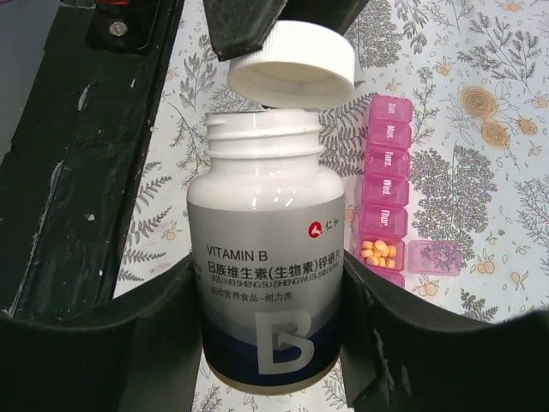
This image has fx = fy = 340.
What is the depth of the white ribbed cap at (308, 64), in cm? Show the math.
Real size ≈ 3.6 cm
Edge pixels: (230, 61), (354, 67)
Size in pixels = √((354 − 230)² + (67 − 61)²) = 124 px
Depth = focal length × real size ÷ size in pixels = 340 × 3.6 ÷ 124 = 9.9 cm
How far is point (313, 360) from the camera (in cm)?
10.3
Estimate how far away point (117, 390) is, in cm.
6.3
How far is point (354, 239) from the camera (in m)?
0.302
